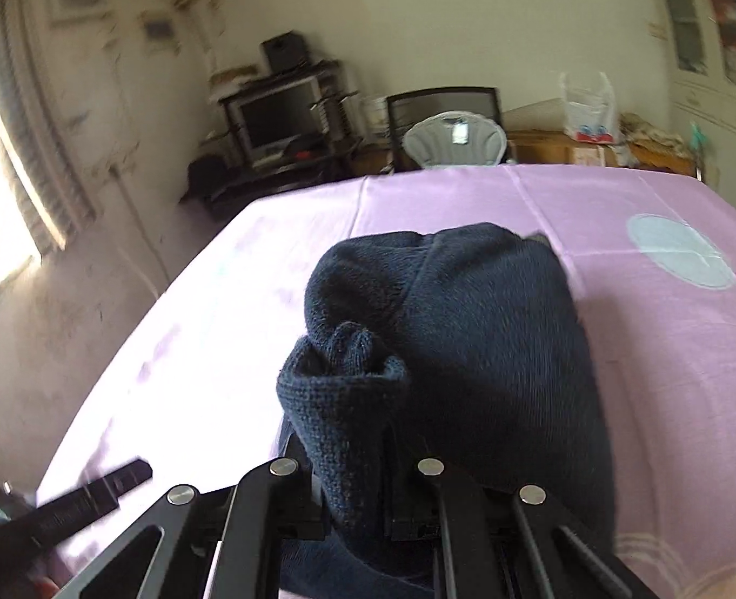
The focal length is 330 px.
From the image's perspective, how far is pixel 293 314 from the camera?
31.4 centimetres

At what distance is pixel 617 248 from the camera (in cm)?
28.3

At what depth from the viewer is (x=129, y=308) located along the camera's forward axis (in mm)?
1028

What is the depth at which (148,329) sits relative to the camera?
344 mm

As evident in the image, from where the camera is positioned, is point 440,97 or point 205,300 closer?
point 205,300

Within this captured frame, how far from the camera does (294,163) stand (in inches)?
46.68

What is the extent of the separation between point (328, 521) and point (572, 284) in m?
0.281

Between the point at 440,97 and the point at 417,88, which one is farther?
the point at 417,88

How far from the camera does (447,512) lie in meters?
0.058

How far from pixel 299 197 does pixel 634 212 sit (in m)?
0.540

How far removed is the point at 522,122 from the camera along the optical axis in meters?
1.290

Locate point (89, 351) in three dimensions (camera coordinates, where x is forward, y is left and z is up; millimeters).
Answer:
(844, 958, -163)

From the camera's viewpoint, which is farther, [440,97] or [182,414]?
[440,97]

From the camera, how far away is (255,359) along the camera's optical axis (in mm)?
277

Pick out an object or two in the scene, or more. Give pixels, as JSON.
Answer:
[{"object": "navy knit", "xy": [468, 329]}]

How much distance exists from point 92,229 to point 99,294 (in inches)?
9.27

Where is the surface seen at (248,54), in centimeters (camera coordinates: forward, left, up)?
(129.1, 59.0, 127.0)

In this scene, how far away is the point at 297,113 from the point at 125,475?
1.600 m
